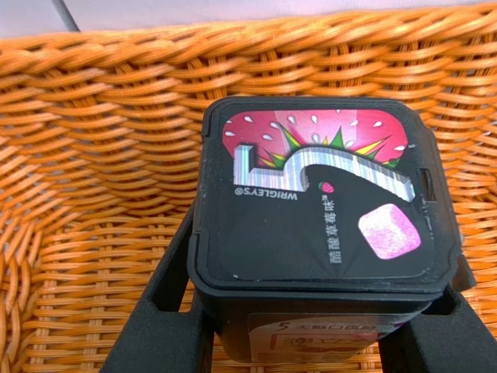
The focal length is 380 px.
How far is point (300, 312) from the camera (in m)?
0.07
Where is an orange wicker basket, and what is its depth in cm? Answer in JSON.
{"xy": [41, 125], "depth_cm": 14.2}
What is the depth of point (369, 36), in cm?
11.9
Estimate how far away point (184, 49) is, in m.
0.12
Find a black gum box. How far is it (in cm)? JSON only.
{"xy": [323, 254], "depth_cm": 6.2}
